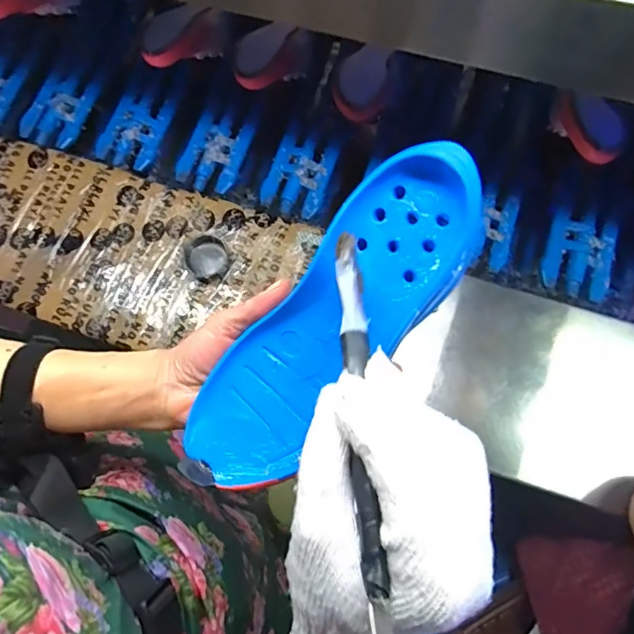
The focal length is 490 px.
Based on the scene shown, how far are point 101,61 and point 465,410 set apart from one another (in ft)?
2.586

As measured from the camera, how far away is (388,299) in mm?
283

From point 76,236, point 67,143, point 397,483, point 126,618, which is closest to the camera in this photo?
point 397,483

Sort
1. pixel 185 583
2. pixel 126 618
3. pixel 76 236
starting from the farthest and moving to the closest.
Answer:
pixel 76 236 > pixel 185 583 > pixel 126 618

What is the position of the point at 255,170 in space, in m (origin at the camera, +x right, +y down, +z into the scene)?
(-0.118, -0.278, 0.926)

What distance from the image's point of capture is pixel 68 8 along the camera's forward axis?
2.582ft

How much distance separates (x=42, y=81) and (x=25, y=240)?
0.299 metres

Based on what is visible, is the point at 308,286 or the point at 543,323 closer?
the point at 308,286

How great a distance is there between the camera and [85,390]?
332 millimetres

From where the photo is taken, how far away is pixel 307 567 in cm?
20.8

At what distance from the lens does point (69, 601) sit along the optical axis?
0.228 meters

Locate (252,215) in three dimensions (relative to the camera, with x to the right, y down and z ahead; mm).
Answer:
(-90, -142, 681)

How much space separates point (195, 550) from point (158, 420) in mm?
107

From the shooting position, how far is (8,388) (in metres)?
0.328

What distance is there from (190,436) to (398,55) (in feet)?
2.051

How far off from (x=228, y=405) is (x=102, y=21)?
2.599ft

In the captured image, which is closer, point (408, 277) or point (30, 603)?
point (30, 603)

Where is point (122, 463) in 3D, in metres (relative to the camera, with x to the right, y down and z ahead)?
(-0.164, 0.124, 0.412)

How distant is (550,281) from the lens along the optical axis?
2.187 feet

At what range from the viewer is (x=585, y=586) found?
24.94 inches

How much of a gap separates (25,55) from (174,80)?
0.263 metres

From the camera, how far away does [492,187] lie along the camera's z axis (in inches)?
27.64
